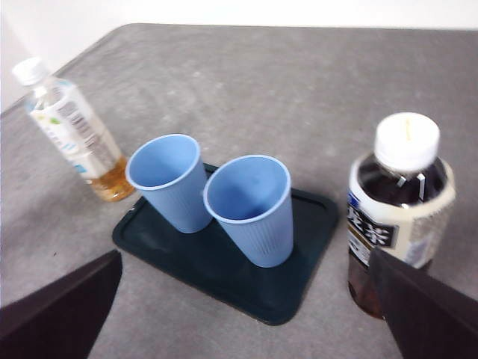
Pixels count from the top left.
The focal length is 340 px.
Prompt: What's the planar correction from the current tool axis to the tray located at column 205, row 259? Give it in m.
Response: Left 0.047 meters / down 0.160 meters.

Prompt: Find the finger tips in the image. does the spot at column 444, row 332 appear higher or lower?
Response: Lower.

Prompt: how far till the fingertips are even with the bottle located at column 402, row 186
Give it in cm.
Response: 7.8 centimeters.

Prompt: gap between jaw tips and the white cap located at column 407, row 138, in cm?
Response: 11.9 centimeters.

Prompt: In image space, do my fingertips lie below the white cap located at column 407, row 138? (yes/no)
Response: Yes.

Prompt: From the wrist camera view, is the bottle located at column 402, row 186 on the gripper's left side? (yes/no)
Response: No.

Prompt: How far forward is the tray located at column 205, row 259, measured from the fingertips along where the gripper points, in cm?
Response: 23.0 centimeters.

